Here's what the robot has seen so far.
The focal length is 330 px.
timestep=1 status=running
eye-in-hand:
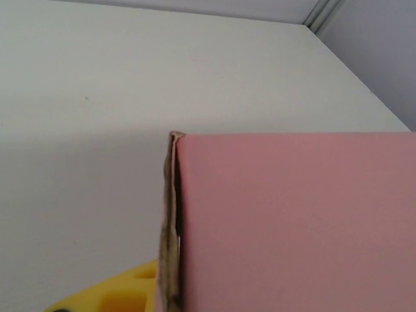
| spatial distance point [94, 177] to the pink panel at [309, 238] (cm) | 23 |
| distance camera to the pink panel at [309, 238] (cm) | 6 |
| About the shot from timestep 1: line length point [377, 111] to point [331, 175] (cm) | 57 |
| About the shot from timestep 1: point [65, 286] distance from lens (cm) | 20 |
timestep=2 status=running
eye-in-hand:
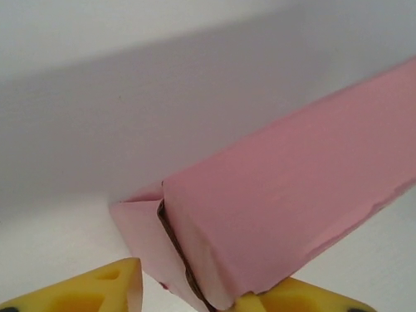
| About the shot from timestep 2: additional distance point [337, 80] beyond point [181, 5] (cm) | 5 |
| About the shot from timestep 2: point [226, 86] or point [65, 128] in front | point [65, 128] |
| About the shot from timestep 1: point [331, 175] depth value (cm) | 7 |
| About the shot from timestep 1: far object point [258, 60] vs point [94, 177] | point [258, 60] |
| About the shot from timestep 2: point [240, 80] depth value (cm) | 23 |
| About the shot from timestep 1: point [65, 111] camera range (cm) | 29 |
